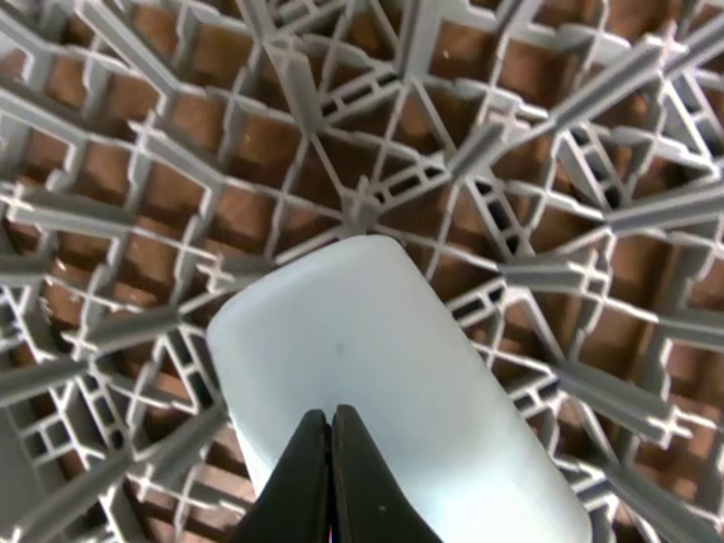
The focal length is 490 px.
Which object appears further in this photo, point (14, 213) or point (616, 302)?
point (616, 302)

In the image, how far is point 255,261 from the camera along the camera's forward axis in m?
0.207

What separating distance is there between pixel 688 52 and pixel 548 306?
0.122m

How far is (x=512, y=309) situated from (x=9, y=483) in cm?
25.1

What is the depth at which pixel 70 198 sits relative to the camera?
18.3 centimetres

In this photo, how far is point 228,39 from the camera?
0.790 ft

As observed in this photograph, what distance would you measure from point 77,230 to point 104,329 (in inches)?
2.23

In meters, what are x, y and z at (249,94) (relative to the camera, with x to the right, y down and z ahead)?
(-0.055, -0.087, 0.235)

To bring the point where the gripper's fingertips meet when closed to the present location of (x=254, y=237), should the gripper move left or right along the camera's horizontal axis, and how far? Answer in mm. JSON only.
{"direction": "left", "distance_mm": 46}

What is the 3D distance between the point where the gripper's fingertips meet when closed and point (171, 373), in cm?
16.6

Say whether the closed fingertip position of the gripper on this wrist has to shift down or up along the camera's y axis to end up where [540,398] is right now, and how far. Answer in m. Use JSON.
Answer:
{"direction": "down", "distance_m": 0.024}

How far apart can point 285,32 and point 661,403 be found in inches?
8.47

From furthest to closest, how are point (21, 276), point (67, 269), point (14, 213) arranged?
1. point (67, 269)
2. point (21, 276)
3. point (14, 213)

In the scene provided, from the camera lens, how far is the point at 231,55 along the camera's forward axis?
0.791 ft

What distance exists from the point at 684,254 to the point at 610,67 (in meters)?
0.107

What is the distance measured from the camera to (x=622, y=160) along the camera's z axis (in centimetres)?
23.9

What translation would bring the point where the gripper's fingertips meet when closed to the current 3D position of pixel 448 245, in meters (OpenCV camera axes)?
(0.049, -0.047, 0.142)

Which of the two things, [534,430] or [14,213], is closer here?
[14,213]

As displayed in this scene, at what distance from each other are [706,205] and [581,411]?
0.108 m

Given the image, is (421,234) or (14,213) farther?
(421,234)

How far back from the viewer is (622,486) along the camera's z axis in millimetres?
219

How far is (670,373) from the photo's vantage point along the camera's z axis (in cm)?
24.8

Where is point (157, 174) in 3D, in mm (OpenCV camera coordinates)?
(-105, -50, 243)

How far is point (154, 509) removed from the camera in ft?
0.800

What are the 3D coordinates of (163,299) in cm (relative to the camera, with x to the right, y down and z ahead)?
(-10.2, 1.4, 24.4)

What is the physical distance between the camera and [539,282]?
0.627 feet

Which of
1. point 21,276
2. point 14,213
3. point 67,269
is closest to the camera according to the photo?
point 14,213
